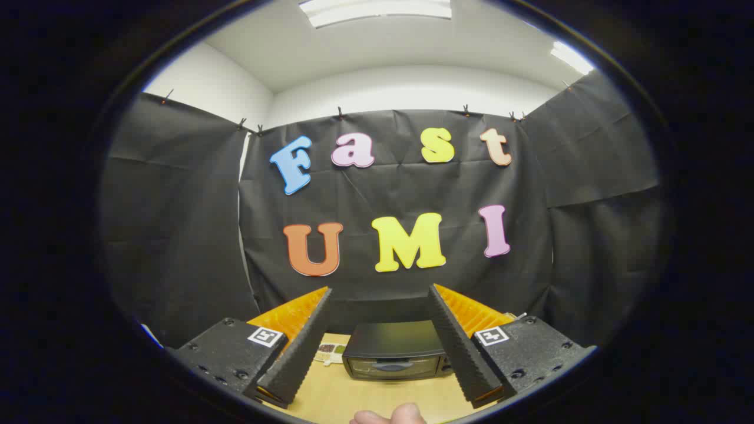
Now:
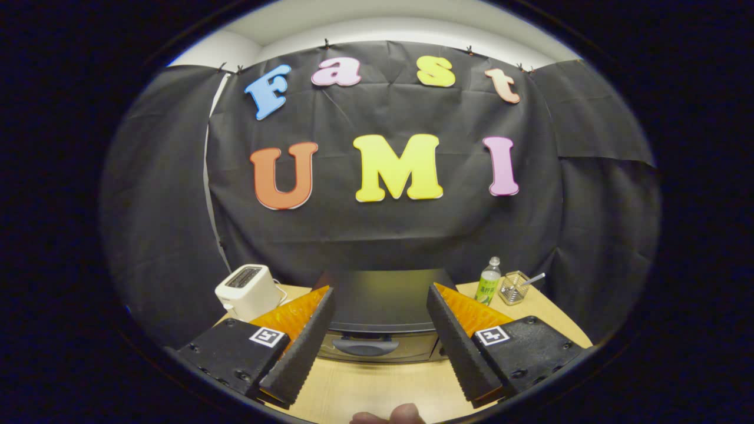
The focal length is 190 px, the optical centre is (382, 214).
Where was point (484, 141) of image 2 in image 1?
[480, 212]
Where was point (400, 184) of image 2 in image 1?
[410, 257]
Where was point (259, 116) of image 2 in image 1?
[288, 191]
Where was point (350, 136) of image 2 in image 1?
[368, 217]
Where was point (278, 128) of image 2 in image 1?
[306, 205]
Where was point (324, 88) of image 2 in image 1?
[344, 168]
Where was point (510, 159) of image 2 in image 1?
[502, 224]
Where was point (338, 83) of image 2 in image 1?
[355, 165]
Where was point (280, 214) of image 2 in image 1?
[312, 279]
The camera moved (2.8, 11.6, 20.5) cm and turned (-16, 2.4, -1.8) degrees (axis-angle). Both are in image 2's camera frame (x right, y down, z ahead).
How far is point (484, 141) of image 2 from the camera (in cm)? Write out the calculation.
In image 1: (480, 212)
Lens distortion: too large to triangulate
Depth by eye ≈ 69.5 cm
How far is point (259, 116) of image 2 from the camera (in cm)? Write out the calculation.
In image 1: (288, 191)
Lens distortion: too large to triangulate
Depth by eye ≈ 62.6 cm
